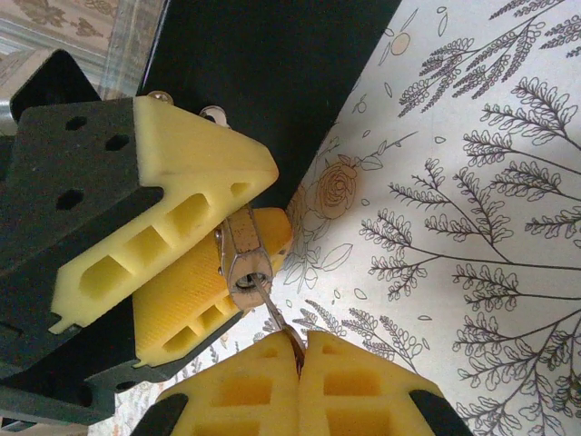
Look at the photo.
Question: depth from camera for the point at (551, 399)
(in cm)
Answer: Around 8.6 cm

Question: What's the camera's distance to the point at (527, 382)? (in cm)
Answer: Around 9.0 cm

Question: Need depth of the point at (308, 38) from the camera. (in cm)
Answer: Around 13.8 cm

